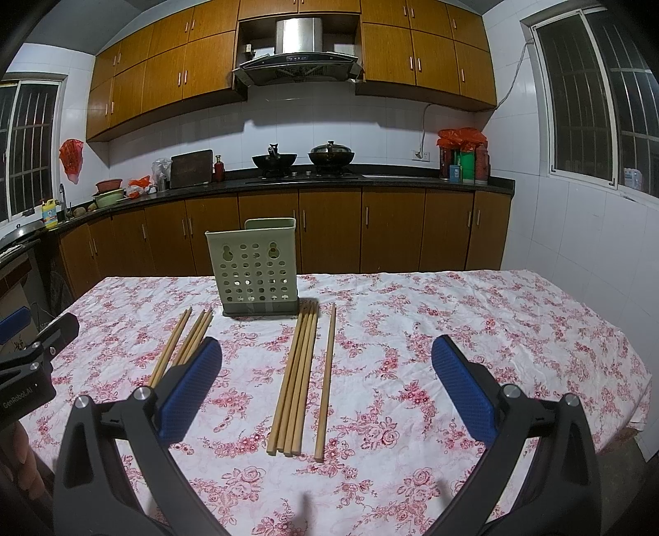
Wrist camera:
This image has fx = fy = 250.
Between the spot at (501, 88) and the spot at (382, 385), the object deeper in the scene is the spot at (501, 88).
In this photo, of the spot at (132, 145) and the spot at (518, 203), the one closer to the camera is the spot at (518, 203).
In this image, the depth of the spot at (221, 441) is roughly 0.19 metres.
